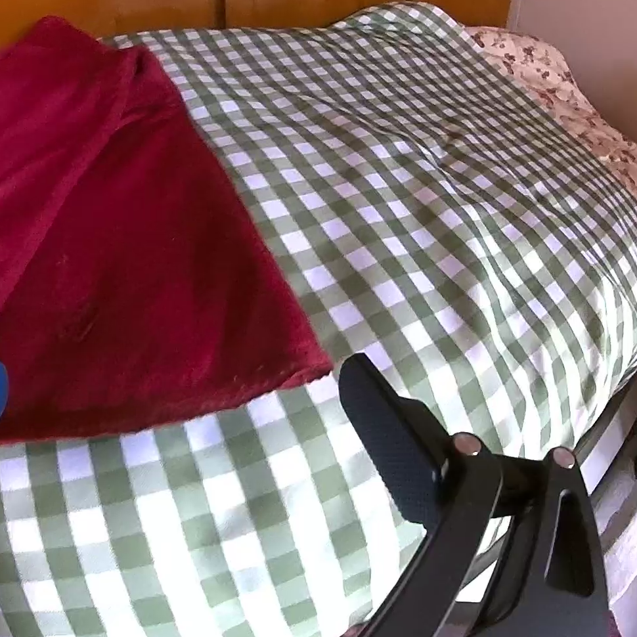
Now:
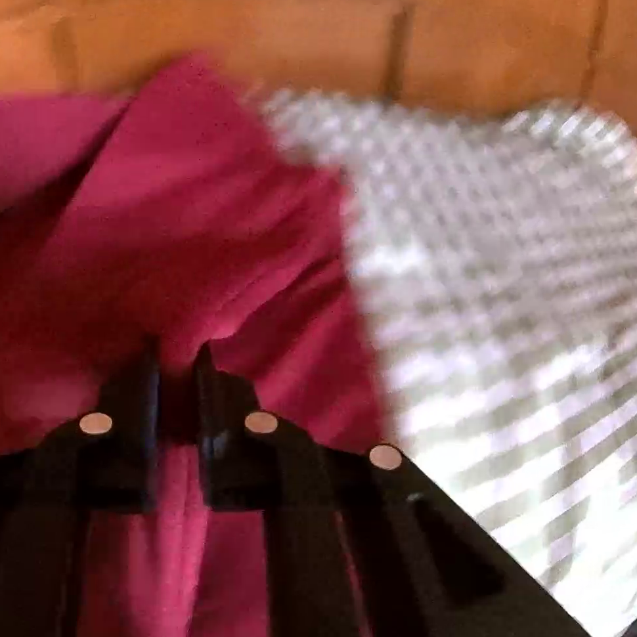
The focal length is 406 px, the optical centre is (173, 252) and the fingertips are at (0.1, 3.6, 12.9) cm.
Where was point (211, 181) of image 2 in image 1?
[54, 88]
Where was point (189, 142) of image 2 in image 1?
[39, 69]
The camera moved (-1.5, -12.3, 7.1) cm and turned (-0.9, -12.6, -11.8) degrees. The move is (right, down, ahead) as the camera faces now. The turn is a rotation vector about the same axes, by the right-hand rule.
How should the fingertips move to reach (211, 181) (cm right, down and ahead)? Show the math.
Match in image 1: (54, 88)
Lens distortion: too large to triangulate
Estimated depth ≈ 26.8 cm
Right of the camera = (x - centre x) * depth / focal length = (211 - 173) * 26.8 / 406 = 2.5 cm
Down from the camera = (y - centre y) * depth / focal length = (181 - 252) * 26.8 / 406 = -4.7 cm
Offset = (right, down, depth) - fingertips = (2.5, -4.7, 26.8) - (0.1, 3.6, 12.9) = (2.4, -8.3, 13.9) cm
Between the fingers? no
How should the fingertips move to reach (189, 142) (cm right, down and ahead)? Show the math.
Match in image 1: (39, 69)
Lens distortion: too large to triangulate
Estimated depth ≈ 29.0 cm
Right of the camera ≈ 1.2 cm
Down from the camera ≈ -8.1 cm
Offset = (right, down, depth) - fingertips = (1.2, -8.1, 29.0) - (0.1, 3.6, 12.9) = (1.1, -11.7, 16.1) cm
Between the fingers? no
